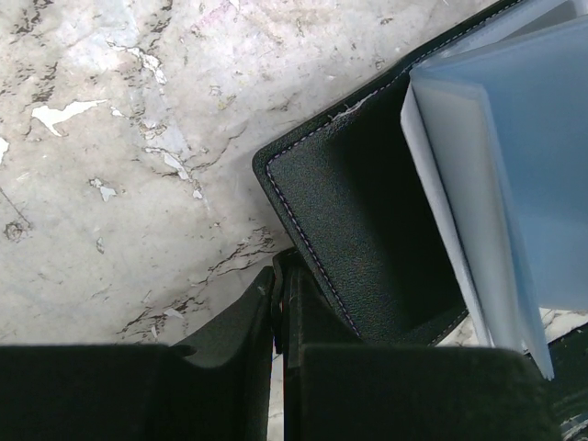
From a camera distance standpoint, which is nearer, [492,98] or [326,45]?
[492,98]

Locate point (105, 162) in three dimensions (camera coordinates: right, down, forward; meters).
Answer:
(-0.061, -0.019, 0.130)

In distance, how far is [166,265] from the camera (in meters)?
0.143

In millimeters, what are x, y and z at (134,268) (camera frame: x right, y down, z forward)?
(-56, 17, 141)

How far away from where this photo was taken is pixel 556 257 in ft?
0.404

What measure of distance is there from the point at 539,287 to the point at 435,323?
5.1cm

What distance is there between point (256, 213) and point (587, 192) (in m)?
0.104

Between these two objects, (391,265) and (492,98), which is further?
(391,265)

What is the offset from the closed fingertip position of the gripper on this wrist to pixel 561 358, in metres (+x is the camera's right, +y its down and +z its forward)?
(0.152, 0.056, 0.065)

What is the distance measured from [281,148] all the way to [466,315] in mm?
113

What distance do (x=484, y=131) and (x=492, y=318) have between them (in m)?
0.064

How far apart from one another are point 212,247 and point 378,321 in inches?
2.90

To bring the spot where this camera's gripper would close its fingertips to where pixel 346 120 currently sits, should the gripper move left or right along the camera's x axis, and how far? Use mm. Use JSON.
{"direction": "right", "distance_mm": 22}

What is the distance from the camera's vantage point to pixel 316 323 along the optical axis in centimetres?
8.9

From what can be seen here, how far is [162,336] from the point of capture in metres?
0.150

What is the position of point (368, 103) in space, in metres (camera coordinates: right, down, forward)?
(0.026, -0.040, 0.137)

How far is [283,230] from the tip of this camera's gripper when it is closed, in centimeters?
1.7

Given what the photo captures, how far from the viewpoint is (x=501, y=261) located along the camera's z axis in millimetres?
109

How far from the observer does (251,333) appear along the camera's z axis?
84mm

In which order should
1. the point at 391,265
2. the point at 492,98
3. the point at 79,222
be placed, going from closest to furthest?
the point at 492,98, the point at 79,222, the point at 391,265

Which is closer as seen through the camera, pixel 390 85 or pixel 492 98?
pixel 492 98

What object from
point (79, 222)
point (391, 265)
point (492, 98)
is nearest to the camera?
point (492, 98)

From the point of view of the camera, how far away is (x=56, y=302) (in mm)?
137

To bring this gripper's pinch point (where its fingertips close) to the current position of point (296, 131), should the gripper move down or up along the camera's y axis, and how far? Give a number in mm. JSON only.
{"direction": "up", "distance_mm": 51}

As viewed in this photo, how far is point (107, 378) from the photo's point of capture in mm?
32

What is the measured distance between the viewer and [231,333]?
0.275ft

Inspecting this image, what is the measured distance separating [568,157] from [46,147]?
154 mm
